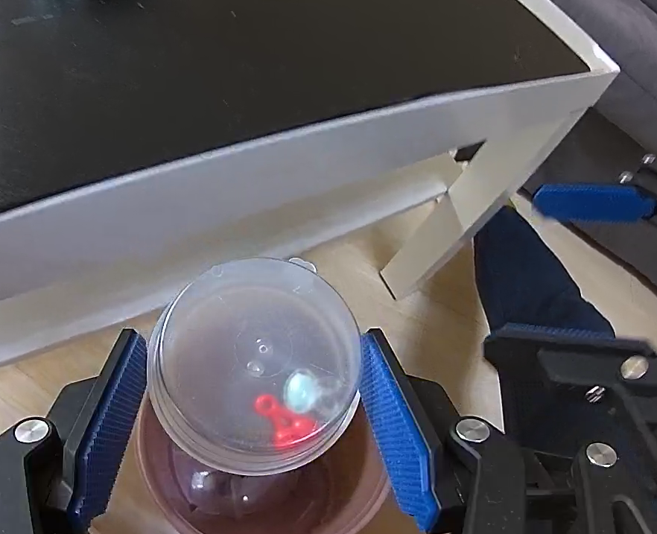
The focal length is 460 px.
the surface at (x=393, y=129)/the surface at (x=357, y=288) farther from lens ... the surface at (x=357, y=288)
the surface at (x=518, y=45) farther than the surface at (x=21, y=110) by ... 14 centimeters
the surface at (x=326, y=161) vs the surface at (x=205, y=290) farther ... the surface at (x=326, y=161)
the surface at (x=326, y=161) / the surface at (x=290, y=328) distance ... 9 centimeters
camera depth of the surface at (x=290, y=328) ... 11 centimeters
